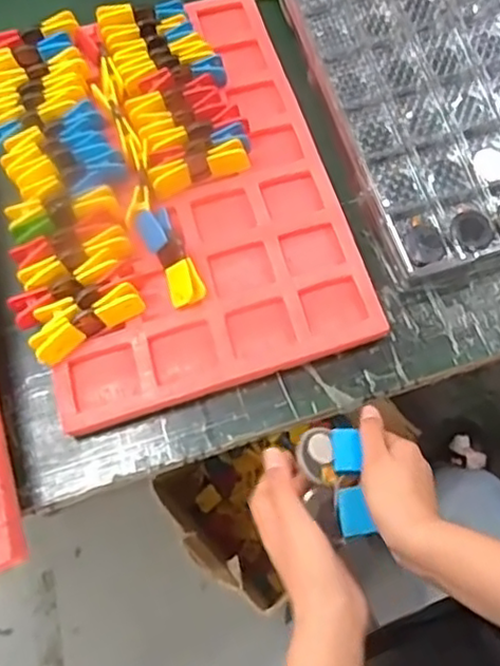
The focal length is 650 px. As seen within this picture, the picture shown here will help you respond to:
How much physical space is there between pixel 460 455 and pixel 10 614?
907mm

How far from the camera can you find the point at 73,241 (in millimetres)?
683

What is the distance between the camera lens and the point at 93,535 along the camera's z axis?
1371 millimetres

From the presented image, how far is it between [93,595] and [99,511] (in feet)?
0.49

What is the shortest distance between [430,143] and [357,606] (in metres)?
0.49

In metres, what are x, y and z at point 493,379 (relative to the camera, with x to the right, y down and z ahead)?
(0.528, 0.100, 1.396)

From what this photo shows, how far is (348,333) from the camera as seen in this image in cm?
66.7

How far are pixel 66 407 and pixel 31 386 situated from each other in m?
0.06

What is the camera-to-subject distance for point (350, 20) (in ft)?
2.44

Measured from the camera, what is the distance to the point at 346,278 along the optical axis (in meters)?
0.69

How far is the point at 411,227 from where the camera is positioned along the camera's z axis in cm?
68.3

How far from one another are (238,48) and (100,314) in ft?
1.29

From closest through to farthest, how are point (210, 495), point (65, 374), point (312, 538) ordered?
point (312, 538), point (65, 374), point (210, 495)

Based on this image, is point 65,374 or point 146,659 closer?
point 65,374

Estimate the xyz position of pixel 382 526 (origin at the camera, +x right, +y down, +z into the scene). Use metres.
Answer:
(0.099, 0.142, 0.499)

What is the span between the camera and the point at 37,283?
26.34 inches

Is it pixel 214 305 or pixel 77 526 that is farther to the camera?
pixel 77 526

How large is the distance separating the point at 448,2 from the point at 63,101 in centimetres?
47.3

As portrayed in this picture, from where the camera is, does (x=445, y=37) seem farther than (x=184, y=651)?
No

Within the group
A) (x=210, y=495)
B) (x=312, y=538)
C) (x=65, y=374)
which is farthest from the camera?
(x=210, y=495)

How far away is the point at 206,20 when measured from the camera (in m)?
0.82

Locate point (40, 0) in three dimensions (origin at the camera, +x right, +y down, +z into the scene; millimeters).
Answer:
(-296, -471, 902)

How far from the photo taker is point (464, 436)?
4.323 ft
